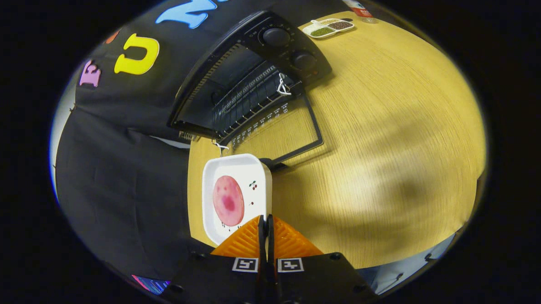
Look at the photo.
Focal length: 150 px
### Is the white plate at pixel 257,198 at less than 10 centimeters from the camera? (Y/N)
N

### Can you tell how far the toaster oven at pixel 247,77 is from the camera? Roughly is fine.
35 centimeters

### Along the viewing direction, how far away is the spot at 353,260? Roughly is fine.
14 centimeters

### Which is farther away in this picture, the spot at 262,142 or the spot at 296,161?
The spot at 262,142

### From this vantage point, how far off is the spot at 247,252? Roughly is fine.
8 centimeters

